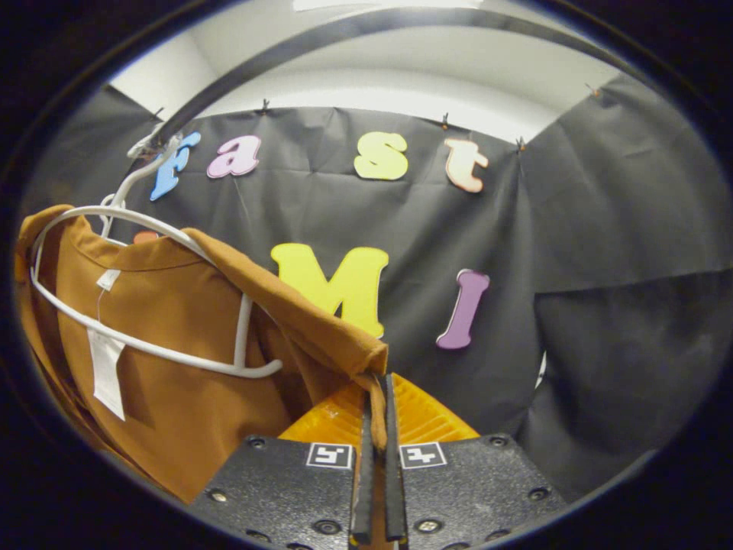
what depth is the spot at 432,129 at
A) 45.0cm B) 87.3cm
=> B) 87.3cm
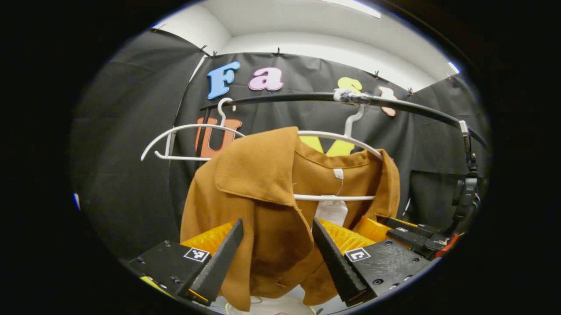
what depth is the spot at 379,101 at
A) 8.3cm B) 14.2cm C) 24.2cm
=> B) 14.2cm
